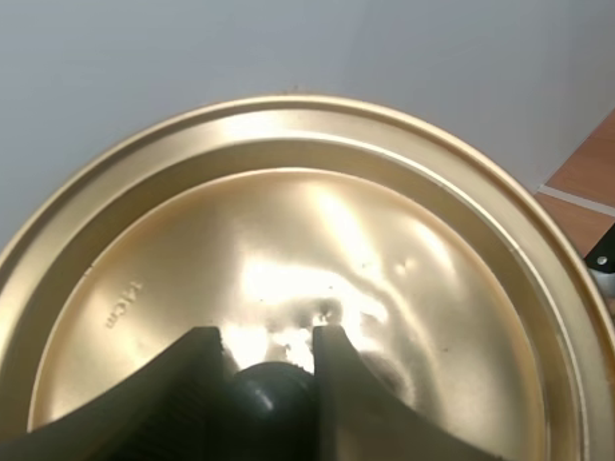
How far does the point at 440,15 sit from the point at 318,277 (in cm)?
40.4

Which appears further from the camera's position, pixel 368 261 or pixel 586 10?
pixel 586 10

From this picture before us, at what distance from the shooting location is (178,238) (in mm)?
158

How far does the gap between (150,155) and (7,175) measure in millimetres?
213

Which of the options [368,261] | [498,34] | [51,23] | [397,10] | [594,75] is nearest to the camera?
[368,261]

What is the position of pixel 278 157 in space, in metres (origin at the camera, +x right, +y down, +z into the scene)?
(-0.009, -0.022, 0.158)

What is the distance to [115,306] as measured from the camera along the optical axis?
0.509 feet

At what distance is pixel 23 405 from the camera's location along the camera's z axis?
0.491ft

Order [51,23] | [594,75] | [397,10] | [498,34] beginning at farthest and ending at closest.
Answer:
[594,75], [498,34], [397,10], [51,23]

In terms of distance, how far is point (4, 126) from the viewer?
1.020 feet

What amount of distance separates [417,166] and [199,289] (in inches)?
2.84

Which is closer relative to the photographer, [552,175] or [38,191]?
[38,191]

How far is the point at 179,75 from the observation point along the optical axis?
360 millimetres

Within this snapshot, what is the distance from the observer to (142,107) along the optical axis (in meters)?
0.353

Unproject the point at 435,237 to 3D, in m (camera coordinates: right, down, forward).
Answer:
(0.037, 0.002, 0.149)

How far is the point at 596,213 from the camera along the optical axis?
59.3cm

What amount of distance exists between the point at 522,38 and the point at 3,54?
48.5 cm

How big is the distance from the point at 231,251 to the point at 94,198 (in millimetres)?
44

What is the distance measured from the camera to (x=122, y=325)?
153 mm

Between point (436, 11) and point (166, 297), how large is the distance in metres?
0.416

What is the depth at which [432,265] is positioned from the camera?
0.484ft

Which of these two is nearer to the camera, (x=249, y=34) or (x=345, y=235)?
(x=345, y=235)

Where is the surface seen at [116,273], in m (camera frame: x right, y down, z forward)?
(-0.057, 0.013, 0.158)
